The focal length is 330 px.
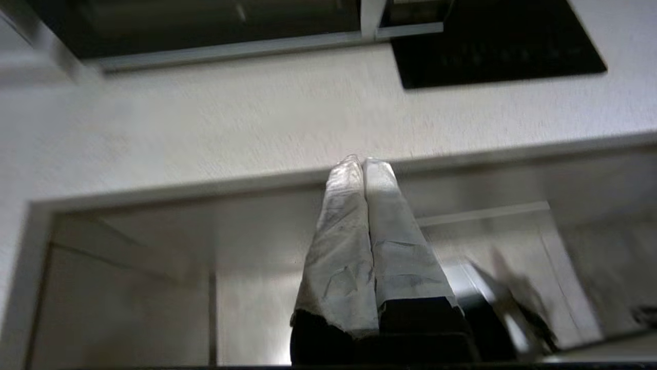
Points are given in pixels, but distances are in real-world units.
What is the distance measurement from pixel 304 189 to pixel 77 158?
0.286 meters

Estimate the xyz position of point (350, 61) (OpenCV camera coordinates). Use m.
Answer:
(0.028, -0.177, 0.463)

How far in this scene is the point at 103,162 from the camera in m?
0.412

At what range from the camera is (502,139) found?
1.409 feet

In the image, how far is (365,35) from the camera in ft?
1.507

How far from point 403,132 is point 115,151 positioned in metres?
0.363

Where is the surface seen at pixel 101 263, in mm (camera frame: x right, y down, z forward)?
(-361, 116, 524)

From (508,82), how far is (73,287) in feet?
2.193

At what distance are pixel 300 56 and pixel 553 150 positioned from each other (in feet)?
1.224

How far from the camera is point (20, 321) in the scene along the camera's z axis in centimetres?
36.6

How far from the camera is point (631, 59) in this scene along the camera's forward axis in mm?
492

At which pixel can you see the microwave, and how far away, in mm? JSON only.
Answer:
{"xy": [205, 20], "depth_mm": 413}

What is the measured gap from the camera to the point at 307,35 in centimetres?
44.8

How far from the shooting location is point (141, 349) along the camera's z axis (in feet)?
2.007

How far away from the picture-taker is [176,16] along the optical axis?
15.87 inches
